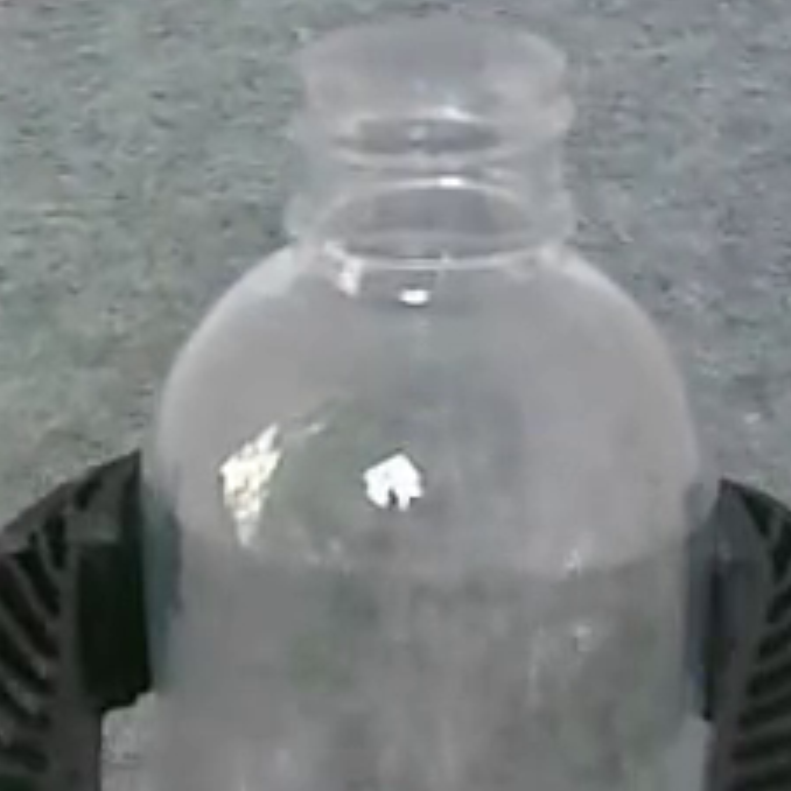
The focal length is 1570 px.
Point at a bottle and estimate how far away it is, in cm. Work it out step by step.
Location: (428, 495)
Endpoints: (148, 525), (708, 525)
Size in pixels = 708 − 148 = 560 px
Physical size ≈ 4.3 cm
Distance = focal length × physical size / size in pixels = 1570 × 4.3 / 560 = 12.1 cm
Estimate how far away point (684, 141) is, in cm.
39.6
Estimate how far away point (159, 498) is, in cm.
12.0
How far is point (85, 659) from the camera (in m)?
0.112
